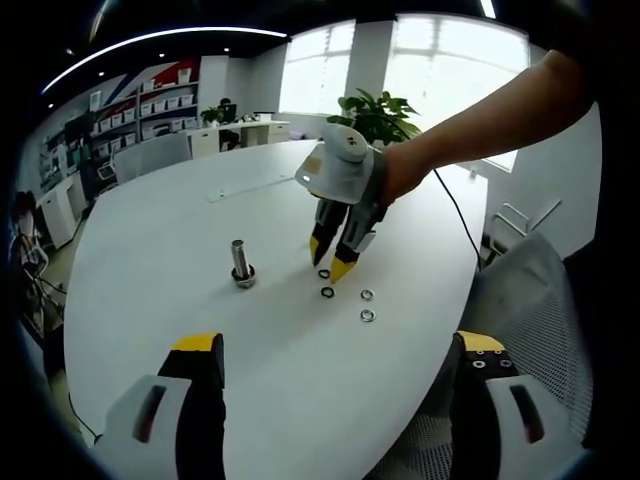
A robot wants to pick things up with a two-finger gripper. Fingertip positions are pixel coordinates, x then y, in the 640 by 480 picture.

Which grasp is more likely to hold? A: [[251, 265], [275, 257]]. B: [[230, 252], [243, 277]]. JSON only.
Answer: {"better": "B", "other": "finger_hits_object"}

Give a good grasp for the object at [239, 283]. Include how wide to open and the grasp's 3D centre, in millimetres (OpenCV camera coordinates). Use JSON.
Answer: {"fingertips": [[228, 267], [252, 259]], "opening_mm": 35, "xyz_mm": [-118, 24, 256]}

